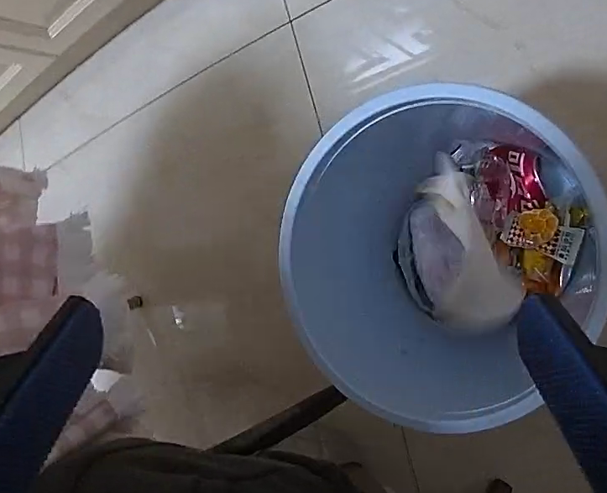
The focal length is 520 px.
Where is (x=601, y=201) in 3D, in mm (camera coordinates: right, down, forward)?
(184, -21, 284)

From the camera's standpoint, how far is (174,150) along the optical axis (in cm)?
83.0

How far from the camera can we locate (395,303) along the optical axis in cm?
51.5

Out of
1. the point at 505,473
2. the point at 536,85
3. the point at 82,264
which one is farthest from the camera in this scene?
the point at 505,473

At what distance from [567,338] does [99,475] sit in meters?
0.241

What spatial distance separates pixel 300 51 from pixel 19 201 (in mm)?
425

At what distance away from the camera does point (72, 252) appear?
38.2 centimetres

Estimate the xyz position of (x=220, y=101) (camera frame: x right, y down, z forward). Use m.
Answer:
(-0.129, -0.220, 0.768)

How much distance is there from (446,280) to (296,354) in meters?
0.301

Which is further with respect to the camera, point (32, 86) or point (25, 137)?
point (25, 137)

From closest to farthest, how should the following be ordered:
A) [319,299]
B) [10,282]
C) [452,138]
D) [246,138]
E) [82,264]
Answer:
[10,282] → [82,264] → [319,299] → [452,138] → [246,138]

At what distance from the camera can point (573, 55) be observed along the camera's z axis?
0.502 meters

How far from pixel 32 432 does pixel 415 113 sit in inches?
14.43

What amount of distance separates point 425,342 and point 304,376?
0.295 m

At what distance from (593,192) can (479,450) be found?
1.473 ft

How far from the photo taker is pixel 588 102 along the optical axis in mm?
502

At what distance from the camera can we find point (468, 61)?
0.568 metres

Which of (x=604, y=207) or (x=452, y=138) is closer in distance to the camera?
(x=604, y=207)

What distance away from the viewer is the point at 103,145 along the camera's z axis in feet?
3.053

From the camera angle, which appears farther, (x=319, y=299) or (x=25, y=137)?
(x=25, y=137)

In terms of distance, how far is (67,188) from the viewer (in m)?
1.009

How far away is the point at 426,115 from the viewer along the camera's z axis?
40.1 cm

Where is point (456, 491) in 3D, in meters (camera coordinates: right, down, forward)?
(0.203, 0.345, 0.637)
